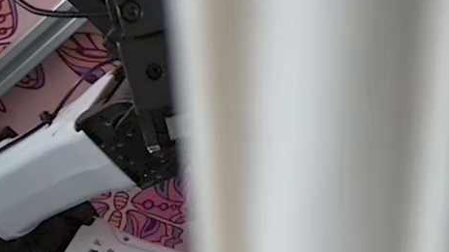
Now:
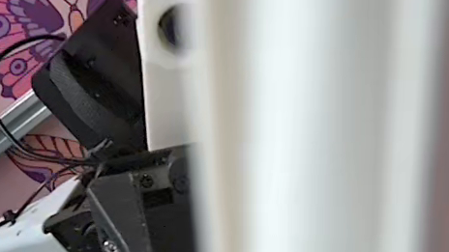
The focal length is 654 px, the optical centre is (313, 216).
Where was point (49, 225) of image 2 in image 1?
[80, 121]
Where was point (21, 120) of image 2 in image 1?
[68, 18]
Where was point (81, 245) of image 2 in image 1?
[113, 142]
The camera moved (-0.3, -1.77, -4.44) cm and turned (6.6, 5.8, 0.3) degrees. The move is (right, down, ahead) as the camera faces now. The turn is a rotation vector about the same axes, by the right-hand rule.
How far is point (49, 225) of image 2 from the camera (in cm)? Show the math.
Match in image 1: (80, 121)
Lens distortion: small, but non-square pixels can throw off triangulation
Depth by eye ~ 45.4 cm
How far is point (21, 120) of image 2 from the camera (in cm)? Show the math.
Match in image 1: (68, 18)
Lens distortion: small, but non-square pixels can throw off triangulation
Depth by eye ~ 72.5 cm
